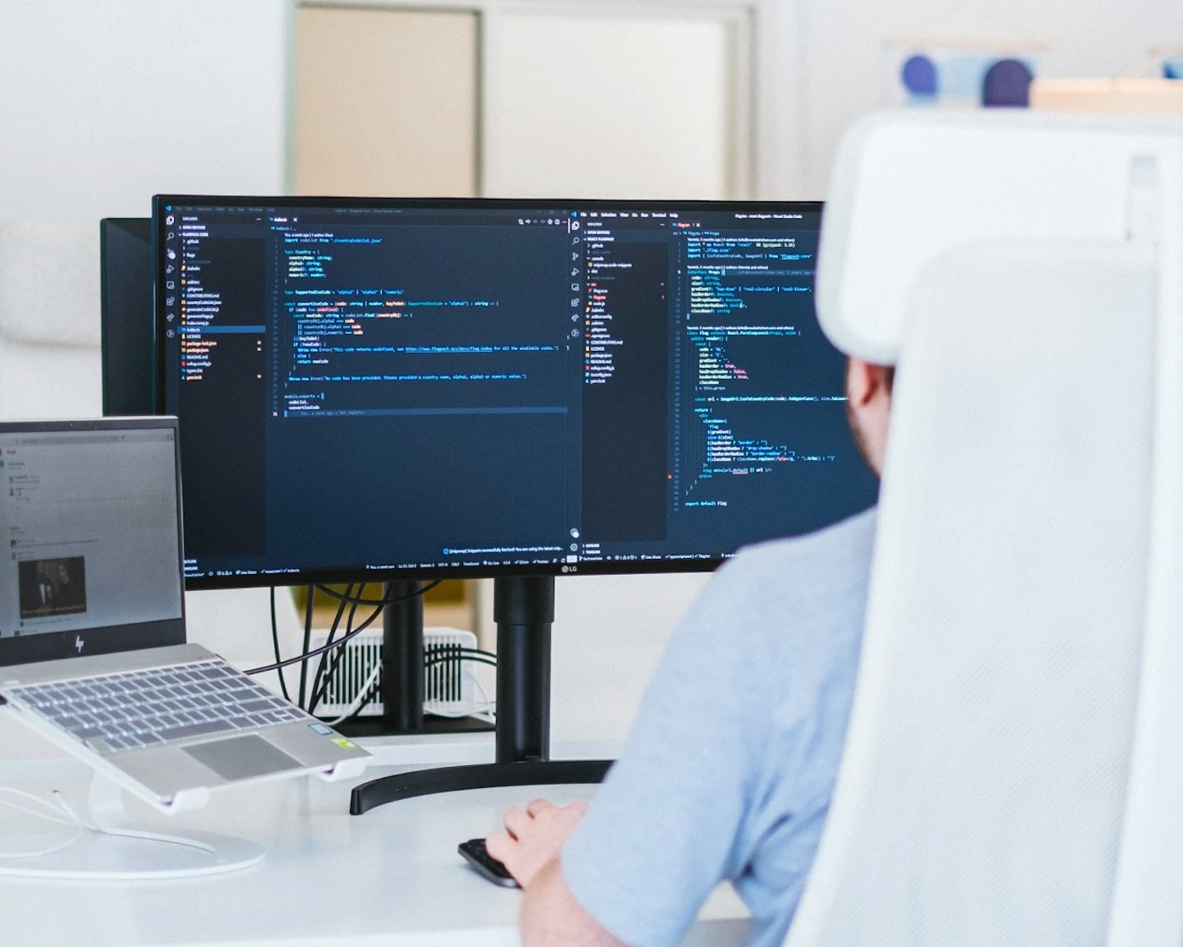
The z-distance from the camera to the laptop keyboard at (156, 706) is 1.9 m.
